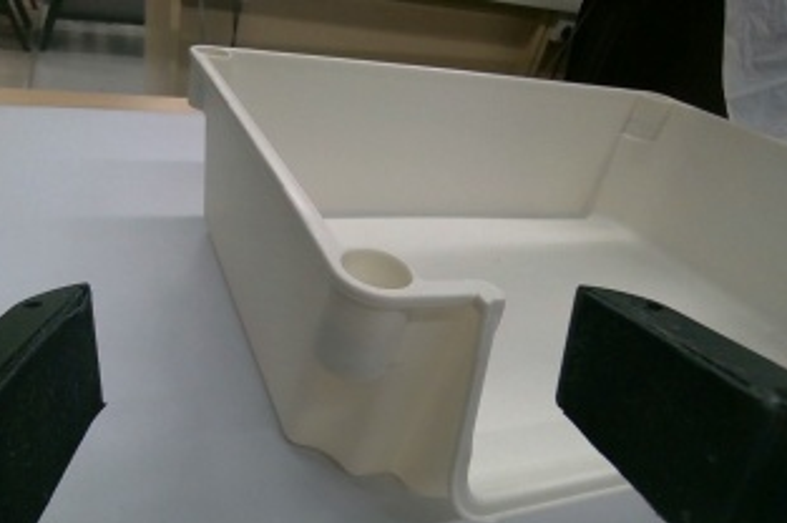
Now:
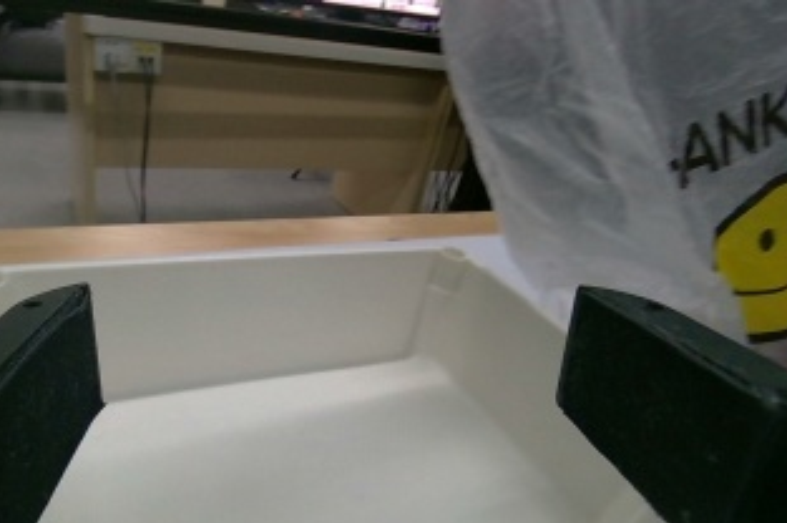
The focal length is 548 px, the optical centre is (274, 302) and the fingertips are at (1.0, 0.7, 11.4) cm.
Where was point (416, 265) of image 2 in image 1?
[612, 106]
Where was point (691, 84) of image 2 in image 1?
out of view
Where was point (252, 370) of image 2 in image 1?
[432, 206]
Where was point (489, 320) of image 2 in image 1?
[699, 164]
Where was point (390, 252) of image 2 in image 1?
[584, 89]
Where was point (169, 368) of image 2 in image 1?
[357, 187]
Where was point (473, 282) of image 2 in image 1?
[680, 126]
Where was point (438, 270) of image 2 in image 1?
[636, 114]
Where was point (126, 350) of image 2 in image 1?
[316, 154]
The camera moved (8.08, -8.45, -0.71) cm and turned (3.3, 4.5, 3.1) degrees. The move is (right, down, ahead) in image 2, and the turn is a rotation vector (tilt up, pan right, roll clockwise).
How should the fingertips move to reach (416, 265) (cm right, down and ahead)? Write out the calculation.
In image 1: (612, 106)
Lens distortion: small
Corrected for the turn = (612, 106) rotated by (-3.3, -4.5, -3.1) degrees = (540, 133)
Shift in y = 133 - 265 = -132 px
Pixels from centre = 133 - 302 = -169 px
Depth = (focal length · move down - pixels from centre · move ahead) / shift = (548 · (-8.45) - (-169) · (-0.71)) / (-132) = (-4630.6 - 119.99) / (-132) = -4750.59 / (-132) = 36.0 cm
Right of the camera = (x - centre x) · depth / focal length = (416 - 274) · 36.0 / 548 = 9.3 cm
Down from the camera = (y - centre y) · depth / focal length = (265 - 302) · 36.0 / 548 = -2.4 cm
From the fingertips = (right, down, depth) - fingertips = (9.3, -2.4, 36.0) - (1.0, 0.7, 11.4) = (8.3, -3.1, 24.6) cm
Between the fingers? no
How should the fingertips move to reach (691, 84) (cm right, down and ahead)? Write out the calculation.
In image 1: out of view, so can't triangulate
Estimated depth ≈ 24.2 cm
Right of the camera ≈ 18.7 cm
Down from the camera ≈ -9.7 cm
From the fingertips = (right, down, depth) - fingertips = (18.7, -9.7, 24.2) - (1.0, 0.7, 11.4) = (17.7, -10.4, 12.8) cm
Between the fingers? no
